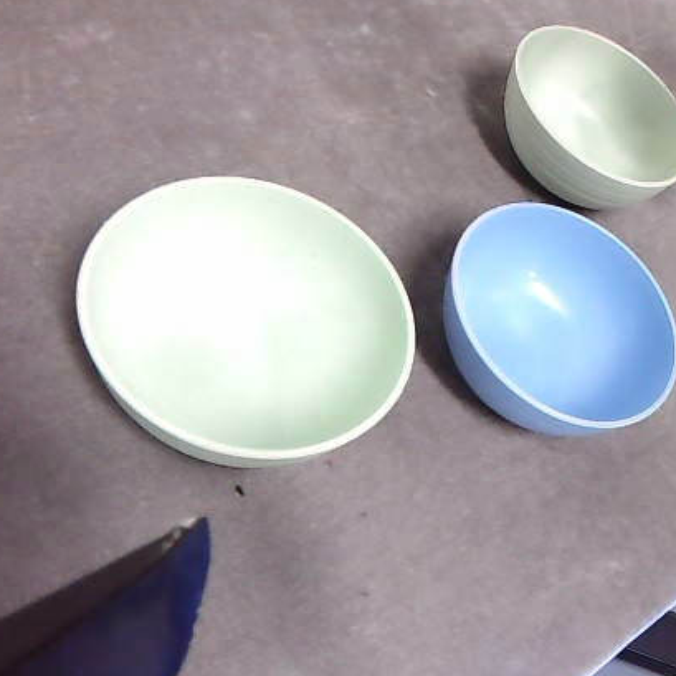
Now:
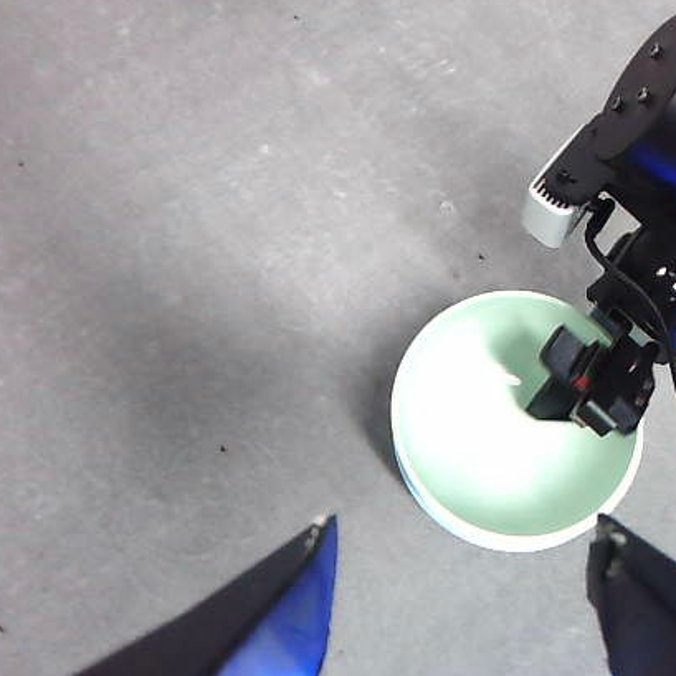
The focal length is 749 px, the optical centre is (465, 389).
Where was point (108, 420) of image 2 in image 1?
hidden
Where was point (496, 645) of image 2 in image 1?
[530, 555]
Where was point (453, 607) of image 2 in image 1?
[490, 502]
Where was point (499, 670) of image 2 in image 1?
[531, 582]
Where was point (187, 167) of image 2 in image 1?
[284, 15]
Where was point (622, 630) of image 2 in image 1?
on the gripper
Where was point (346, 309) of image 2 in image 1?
[419, 190]
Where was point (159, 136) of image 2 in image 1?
out of view
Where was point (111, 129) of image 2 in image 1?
out of view
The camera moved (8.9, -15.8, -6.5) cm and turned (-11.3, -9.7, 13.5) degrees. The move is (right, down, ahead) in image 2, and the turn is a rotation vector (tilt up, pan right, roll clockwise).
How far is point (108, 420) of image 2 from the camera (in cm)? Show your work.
In image 1: hidden, so can't triangulate
Estimated depth: about 44.9 cm
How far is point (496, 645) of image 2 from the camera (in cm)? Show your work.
In image 1: (530, 555)
Lens distortion: small
Corrected for the turn = (530, 555) rotated by (11.3, 9.7, -13.5) degrees = (678, 374)
Parallax in y = 374 - 645 = -271 px
Pixels from centre = 374 - 389 = -15 px
Depth = (focal length * move down - pixels from centre * move ahead) / parallax = (749 * (-15.8) - (-15) * (-6.5)) / (-271) = (-11834.2 - 97.5) / (-271) = -11931.7 / (-271) = 44.0 cm
